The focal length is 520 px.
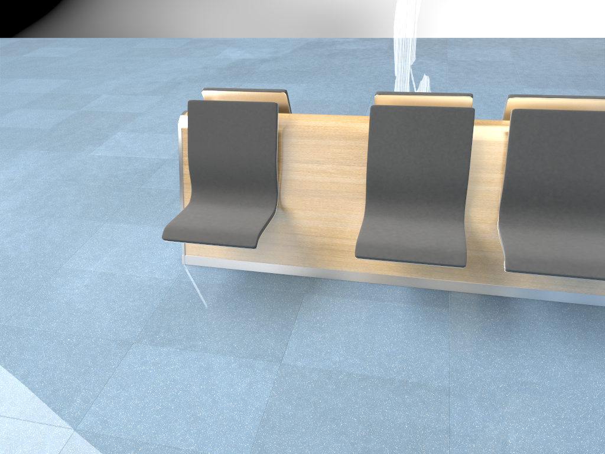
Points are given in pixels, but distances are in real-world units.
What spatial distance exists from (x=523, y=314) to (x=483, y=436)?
0.76 metres

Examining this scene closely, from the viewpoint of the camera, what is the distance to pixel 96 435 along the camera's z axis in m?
2.10

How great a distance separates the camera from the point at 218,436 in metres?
2.07

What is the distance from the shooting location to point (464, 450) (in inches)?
77.3

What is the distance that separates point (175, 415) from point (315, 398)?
0.59 metres

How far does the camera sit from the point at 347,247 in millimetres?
2805

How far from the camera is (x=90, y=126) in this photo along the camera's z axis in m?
5.01

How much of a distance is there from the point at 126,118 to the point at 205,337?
10.8 ft

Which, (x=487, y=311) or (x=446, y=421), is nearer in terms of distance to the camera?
(x=446, y=421)

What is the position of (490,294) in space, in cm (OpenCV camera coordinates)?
(96, 35, 268)

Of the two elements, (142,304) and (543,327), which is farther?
(142,304)

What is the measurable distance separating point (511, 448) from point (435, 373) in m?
0.42

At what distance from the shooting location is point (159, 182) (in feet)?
12.9

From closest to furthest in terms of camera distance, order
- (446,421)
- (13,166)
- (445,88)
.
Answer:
1. (446,421)
2. (13,166)
3. (445,88)

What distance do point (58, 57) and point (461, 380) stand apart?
7.22 m

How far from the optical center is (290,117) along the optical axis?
9.07 feet

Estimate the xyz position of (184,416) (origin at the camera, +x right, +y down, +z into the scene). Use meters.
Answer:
(-0.49, 0.78, 2.16)

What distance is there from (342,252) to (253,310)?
56cm

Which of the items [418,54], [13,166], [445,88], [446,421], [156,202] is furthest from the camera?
[418,54]

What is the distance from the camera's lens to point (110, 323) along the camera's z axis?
266 cm

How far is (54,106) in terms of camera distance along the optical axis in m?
5.55

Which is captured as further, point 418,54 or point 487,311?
point 418,54

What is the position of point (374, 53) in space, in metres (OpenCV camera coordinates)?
(0.91, -2.19, 6.63)
